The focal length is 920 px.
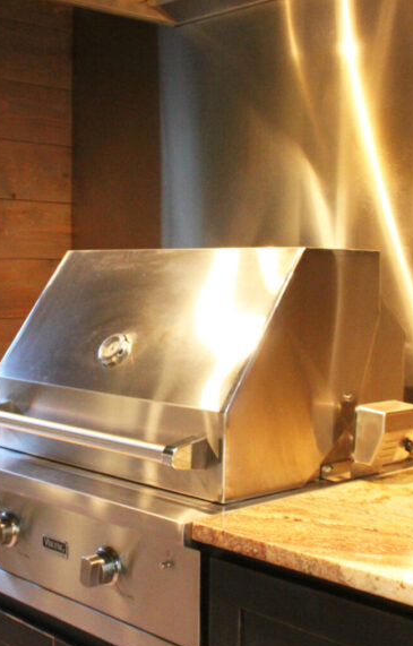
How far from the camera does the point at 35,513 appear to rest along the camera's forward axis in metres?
1.74

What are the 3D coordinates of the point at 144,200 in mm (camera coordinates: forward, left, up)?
(2552, 174, 341)

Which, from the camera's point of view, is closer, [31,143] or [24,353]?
[24,353]

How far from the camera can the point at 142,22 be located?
254cm

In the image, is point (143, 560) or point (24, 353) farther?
point (24, 353)

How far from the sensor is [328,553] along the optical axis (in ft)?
4.14

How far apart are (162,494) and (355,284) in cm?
55

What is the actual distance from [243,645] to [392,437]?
51 centimetres

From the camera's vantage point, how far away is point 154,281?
191 centimetres

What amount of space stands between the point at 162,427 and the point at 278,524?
0.32 m

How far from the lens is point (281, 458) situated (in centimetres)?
162

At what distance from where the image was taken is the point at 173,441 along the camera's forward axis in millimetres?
1593

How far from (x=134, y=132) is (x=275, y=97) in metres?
0.55

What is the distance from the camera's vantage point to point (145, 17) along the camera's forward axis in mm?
2342

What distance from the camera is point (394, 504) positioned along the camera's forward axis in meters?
1.56

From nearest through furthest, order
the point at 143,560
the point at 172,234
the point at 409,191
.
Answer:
the point at 143,560
the point at 409,191
the point at 172,234

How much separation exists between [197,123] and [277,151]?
0.98 ft

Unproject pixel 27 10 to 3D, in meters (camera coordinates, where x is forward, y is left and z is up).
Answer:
(2.69, 0.53, 0.93)

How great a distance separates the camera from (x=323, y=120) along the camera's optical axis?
2.07 meters

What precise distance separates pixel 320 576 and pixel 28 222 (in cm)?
176

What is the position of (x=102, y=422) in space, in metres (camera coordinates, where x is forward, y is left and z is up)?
(1.77, 0.20, -0.19)

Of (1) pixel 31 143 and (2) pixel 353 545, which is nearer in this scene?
(2) pixel 353 545

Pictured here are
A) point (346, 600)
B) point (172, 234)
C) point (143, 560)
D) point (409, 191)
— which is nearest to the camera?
point (346, 600)
